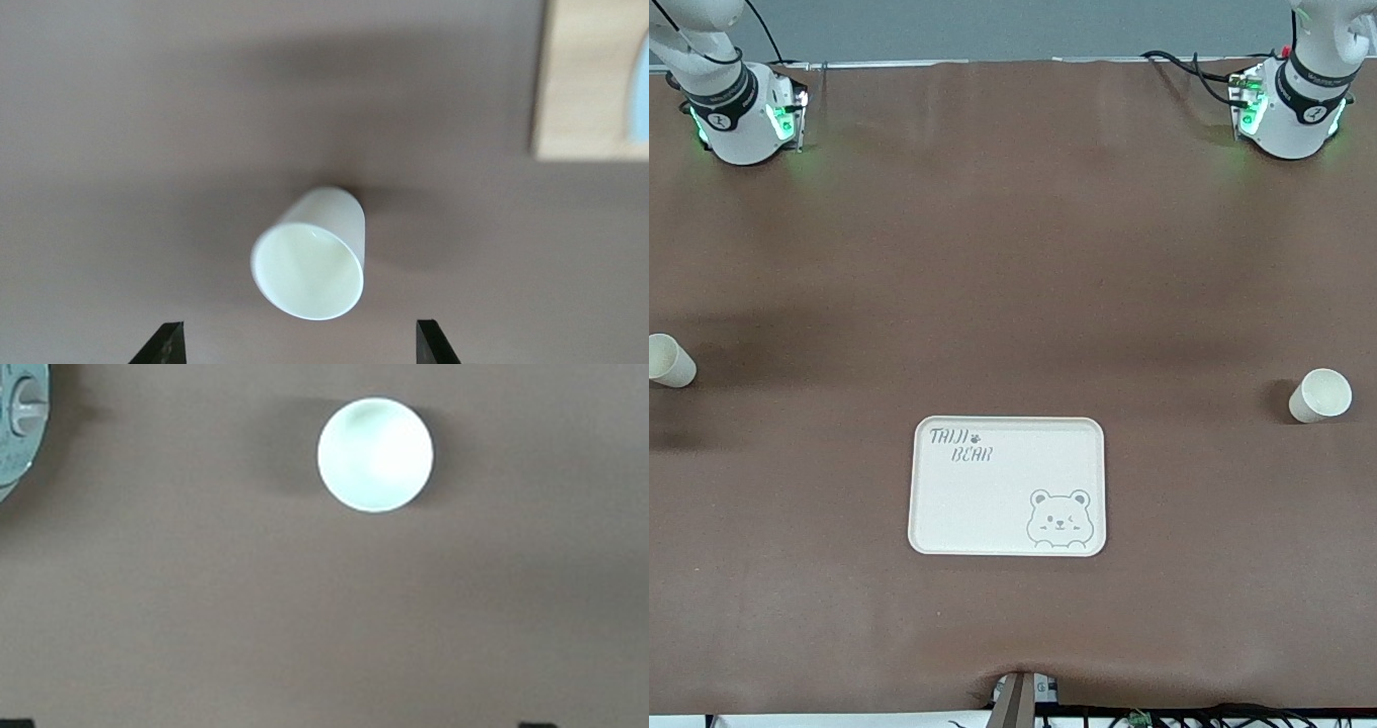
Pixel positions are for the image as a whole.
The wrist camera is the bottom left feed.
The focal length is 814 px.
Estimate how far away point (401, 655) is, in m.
0.657
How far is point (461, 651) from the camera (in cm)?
65.4
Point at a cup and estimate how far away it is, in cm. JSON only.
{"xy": [377, 455], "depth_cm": 56.0}
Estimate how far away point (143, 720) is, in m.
0.675
